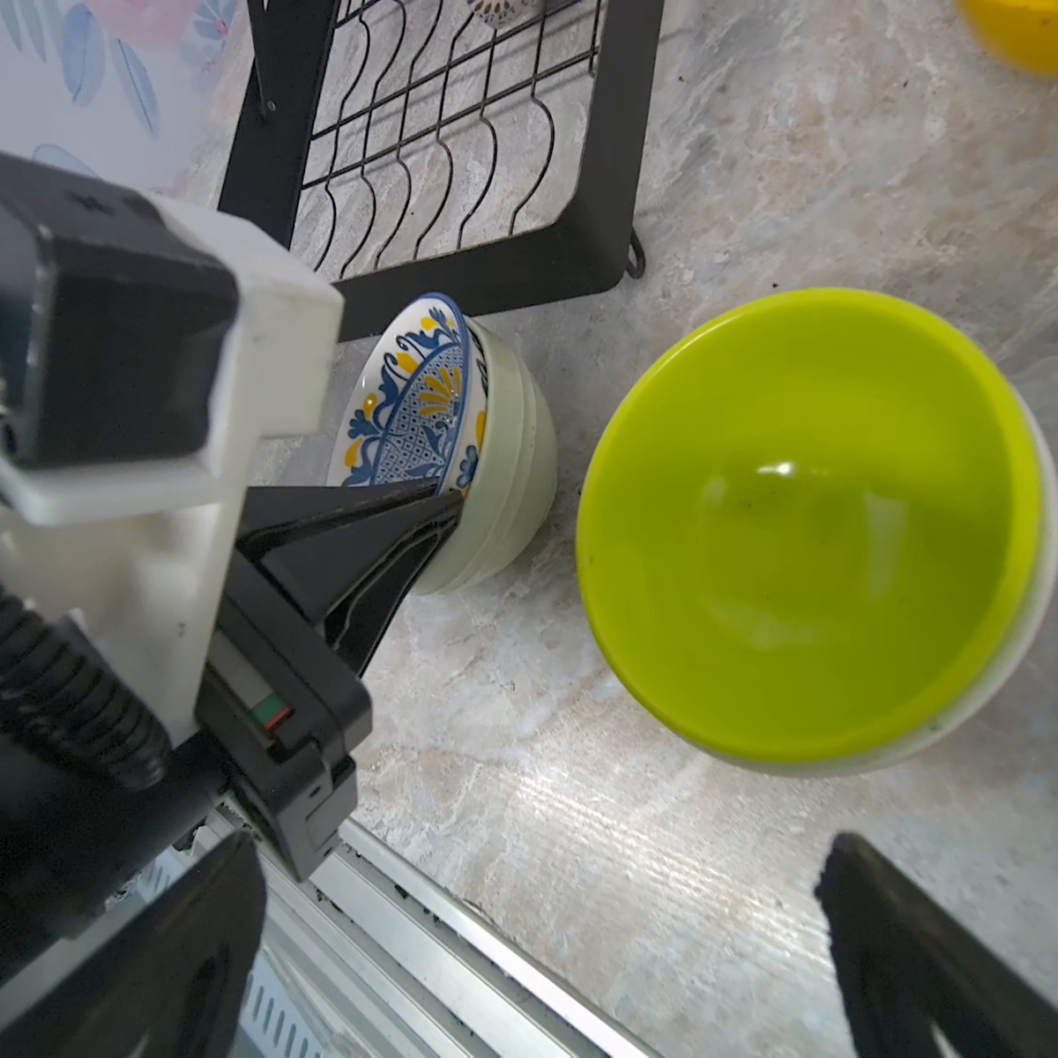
For the dish rack at x=436, y=152, the stationary target, which direction must the lime green bowl at x=807, y=541 be moved horizontally in the image?
(A) right (B) left
B
To reach the dish rack at x=436, y=152, which vertical direction in the picture must the lime green bowl at x=807, y=541 travel?
(A) up (B) down
A
To get the lime green bowl at x=807, y=541 over to the dish rack at x=436, y=152, would it have to move closer to the camera or farther from the camera?
(A) closer (B) farther
B
In this gripper camera view, is the lime green bowl at x=807, y=541 too wide to fit between fingers that open to 6 cm?
(A) No (B) Yes
B
